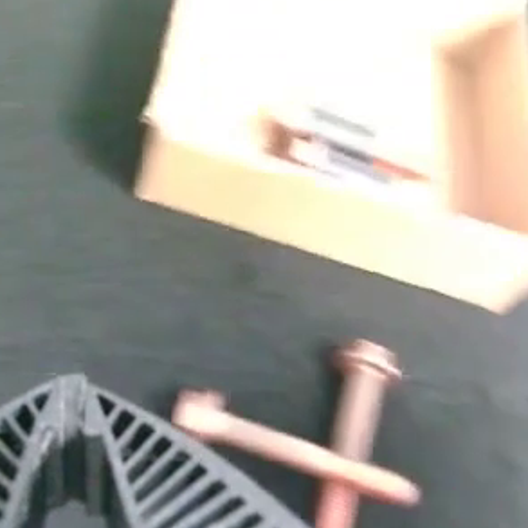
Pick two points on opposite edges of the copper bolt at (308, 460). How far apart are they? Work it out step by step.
Physical size ≈ 8.3 cm
Edges: (176, 401), (408, 505)
Size in the image = √((408 - 176)² + (505 - 401)²) = 254 px
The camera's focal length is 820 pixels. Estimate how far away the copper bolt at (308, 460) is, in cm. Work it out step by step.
Depth = focal length · physical size / size in the image = 820 · 8.3 / 254 = 26.8 cm
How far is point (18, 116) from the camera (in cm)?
30.5
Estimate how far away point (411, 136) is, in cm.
34.0
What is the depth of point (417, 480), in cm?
27.1
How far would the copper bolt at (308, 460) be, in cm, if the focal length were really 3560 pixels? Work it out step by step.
Depth = focal length · physical size / size in the image = 3560 · 8.3 / 254 = 116.3 cm
